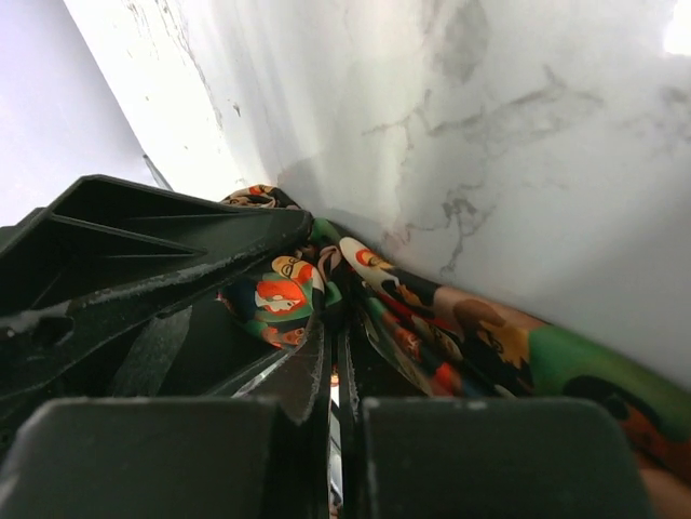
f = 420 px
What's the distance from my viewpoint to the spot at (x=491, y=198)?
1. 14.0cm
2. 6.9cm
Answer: 2
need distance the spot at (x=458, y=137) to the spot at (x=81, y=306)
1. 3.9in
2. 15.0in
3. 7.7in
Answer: 1
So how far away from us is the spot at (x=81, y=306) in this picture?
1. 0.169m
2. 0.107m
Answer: 2
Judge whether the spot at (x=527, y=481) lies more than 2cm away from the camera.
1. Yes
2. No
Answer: 1
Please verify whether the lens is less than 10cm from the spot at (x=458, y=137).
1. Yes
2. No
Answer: 1
